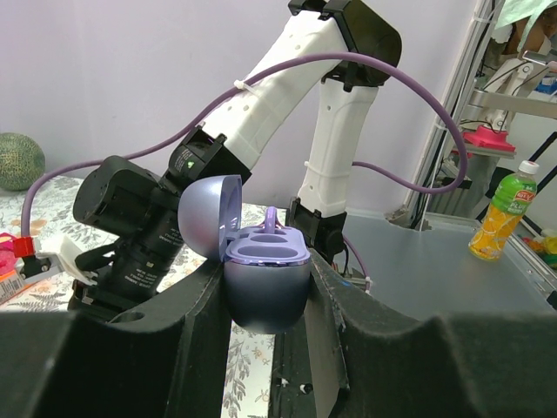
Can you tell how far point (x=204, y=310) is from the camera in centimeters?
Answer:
8.6
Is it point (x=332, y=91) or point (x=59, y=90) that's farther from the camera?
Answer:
point (x=59, y=90)
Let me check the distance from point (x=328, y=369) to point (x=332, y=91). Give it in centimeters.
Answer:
40.6
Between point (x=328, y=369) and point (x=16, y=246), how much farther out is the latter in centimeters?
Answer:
24.3
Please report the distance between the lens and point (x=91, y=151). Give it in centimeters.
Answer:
84.2
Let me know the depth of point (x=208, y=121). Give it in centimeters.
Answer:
36.6
